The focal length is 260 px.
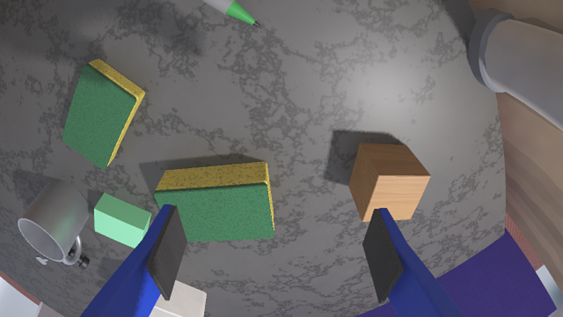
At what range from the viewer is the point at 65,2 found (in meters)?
0.157

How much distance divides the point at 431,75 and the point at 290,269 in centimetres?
32.6

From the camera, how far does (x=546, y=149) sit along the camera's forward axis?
0.212 m

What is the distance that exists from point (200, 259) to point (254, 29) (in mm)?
316

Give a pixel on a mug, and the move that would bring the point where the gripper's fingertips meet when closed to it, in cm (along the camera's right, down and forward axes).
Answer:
(57,220), offset (-27.1, 4.7, 12.5)

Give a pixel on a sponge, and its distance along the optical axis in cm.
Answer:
(220,201), 23.9 cm

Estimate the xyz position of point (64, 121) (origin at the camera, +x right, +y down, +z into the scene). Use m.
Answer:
(-0.247, -0.043, 0.224)

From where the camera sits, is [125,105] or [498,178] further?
[498,178]

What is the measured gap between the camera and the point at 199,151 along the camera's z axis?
0.840 feet

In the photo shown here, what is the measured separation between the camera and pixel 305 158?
267 mm

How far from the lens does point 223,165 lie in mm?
266

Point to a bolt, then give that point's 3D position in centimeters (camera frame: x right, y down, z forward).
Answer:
(82, 260), at (-35.5, 18.1, 34.6)

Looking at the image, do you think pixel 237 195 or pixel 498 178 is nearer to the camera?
pixel 237 195

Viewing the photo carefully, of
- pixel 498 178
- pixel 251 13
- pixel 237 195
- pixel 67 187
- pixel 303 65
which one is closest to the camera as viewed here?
pixel 251 13

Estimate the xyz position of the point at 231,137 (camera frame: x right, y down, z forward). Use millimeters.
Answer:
(-48, -20, 249)

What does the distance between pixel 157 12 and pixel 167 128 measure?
0.111 m

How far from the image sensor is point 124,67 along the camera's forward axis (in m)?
0.202

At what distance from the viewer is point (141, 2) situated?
172 mm

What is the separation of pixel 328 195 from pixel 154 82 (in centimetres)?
22.0

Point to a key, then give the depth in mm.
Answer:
(42, 260), 377 mm

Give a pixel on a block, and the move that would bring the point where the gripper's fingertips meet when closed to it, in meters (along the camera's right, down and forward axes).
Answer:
(387, 180), offset (0.095, -0.009, 0.110)

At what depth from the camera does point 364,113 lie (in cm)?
24.1
